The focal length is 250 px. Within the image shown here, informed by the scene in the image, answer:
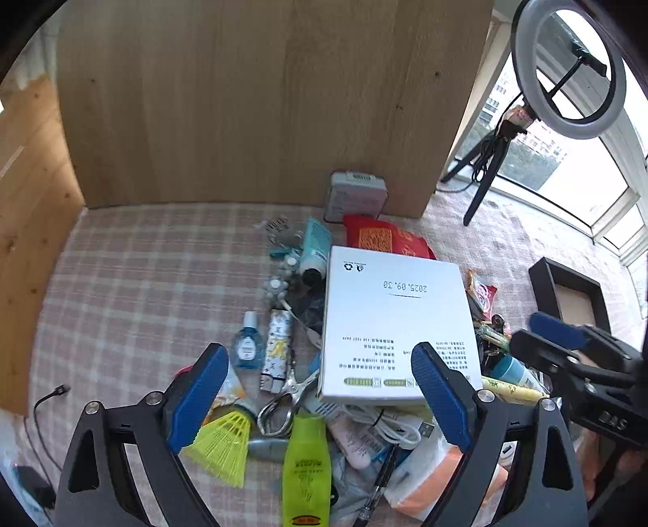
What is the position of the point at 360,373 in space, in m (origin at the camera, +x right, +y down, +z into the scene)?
(0.022, 0.054, 0.130)

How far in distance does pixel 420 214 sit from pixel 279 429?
1.015 feet

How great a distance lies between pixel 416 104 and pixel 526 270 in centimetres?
31.8

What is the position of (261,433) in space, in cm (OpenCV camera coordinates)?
(-4.7, 12.5, 16.4)

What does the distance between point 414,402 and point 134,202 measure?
386 mm

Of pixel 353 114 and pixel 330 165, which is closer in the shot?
pixel 353 114

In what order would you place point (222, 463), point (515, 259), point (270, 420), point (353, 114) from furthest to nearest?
point (515, 259) → point (353, 114) → point (270, 420) → point (222, 463)

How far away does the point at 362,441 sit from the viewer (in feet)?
0.53

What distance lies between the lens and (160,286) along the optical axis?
0.713ft

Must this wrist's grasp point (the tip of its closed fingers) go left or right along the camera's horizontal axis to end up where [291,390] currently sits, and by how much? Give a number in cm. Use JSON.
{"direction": "left", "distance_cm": 2.2}

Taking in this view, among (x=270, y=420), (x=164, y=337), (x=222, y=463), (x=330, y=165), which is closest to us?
(x=222, y=463)

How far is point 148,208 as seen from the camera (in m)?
0.26

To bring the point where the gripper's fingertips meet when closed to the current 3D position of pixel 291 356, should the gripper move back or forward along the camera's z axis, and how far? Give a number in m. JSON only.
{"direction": "forward", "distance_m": 0.072}

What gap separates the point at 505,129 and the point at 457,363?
336mm

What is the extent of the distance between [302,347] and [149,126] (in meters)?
0.30

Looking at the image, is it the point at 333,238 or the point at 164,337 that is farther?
the point at 333,238

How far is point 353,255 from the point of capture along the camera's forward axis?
0.18 meters

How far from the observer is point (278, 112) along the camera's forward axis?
21.5 centimetres

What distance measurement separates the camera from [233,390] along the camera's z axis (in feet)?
0.59

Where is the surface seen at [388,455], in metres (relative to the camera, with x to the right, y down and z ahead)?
(0.056, 0.148, 0.160)

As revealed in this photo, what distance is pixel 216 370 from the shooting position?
0.09 meters

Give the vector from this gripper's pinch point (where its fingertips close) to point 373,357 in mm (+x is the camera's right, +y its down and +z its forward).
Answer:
(30, 12, 2)

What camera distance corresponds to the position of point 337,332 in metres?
0.14

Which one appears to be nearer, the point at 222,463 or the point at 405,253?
the point at 222,463

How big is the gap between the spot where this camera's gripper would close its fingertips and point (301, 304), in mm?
69

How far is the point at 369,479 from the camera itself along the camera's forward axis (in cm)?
16.1

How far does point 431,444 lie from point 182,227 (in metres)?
0.33
